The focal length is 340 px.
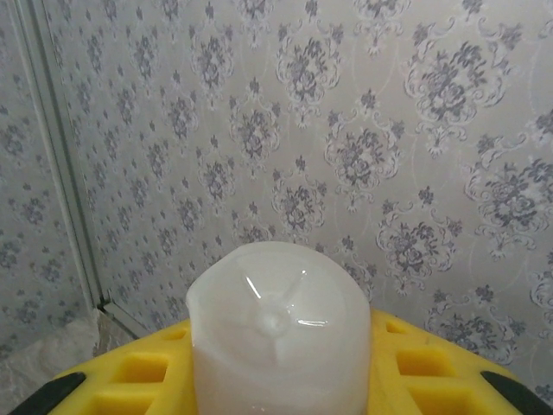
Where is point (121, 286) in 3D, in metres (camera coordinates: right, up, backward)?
(-0.318, -0.160, -0.684)

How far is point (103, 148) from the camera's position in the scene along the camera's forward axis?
0.541 meters

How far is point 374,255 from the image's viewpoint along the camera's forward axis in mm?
305

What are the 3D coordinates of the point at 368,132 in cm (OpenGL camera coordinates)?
(7.3, 6.1, -27.2)

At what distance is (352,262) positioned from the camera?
12.65 inches

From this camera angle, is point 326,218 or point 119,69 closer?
point 326,218

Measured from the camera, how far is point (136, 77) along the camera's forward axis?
16.86 inches

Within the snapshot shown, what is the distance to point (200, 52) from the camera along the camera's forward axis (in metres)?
0.352

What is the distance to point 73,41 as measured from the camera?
19.33 inches

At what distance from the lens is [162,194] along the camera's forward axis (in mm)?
480

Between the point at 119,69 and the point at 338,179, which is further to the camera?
the point at 119,69

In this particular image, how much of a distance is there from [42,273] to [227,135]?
0.528 m

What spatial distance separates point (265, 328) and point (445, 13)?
0.762 feet

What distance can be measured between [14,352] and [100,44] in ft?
1.963

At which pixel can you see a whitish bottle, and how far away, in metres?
[281, 346], 0.082 metres

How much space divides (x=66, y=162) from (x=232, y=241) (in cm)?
38.2

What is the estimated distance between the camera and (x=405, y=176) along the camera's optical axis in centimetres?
26.5

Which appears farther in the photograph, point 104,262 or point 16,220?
point 104,262
